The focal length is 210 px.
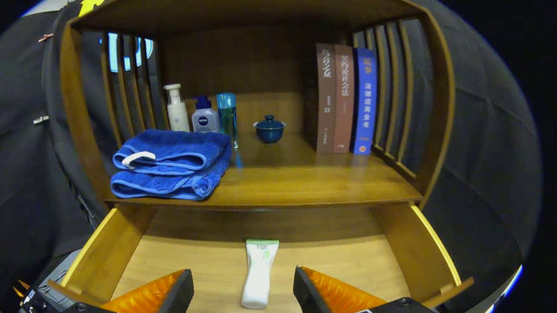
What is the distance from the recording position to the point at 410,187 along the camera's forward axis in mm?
303

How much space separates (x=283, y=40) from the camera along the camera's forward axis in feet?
1.56

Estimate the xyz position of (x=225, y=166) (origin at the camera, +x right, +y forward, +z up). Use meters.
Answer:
(-0.090, 0.349, -0.020)

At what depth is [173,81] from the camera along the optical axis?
1.623 feet

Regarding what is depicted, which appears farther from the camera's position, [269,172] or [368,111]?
[368,111]

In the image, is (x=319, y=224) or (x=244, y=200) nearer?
(x=244, y=200)

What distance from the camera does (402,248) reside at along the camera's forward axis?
0.891 feet

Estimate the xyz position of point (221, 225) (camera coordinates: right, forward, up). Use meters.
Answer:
(-0.106, 0.364, -0.150)

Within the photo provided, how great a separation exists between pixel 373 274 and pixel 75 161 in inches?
57.40

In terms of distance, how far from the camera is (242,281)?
251 mm

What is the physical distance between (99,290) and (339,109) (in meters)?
0.55

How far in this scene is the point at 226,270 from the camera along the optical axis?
26.9 cm

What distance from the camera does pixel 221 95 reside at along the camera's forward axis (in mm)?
394

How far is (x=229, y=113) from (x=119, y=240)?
1.140 ft

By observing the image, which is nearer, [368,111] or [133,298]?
[133,298]

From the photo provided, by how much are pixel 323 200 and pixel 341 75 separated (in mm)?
274

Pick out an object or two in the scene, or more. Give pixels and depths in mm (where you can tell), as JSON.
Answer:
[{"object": "white tube", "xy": [258, 272], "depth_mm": 253}, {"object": "drawer", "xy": [149, 254], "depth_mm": 275}, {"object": "white bottle", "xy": [177, 107], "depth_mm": 410}, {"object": "tall clear blue bottle", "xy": [228, 116]}, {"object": "small dark blue lidded cup", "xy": [269, 128], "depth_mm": 455}, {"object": "folded blue towel", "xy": [172, 163], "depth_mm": 276}]

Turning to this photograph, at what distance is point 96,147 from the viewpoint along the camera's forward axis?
227mm
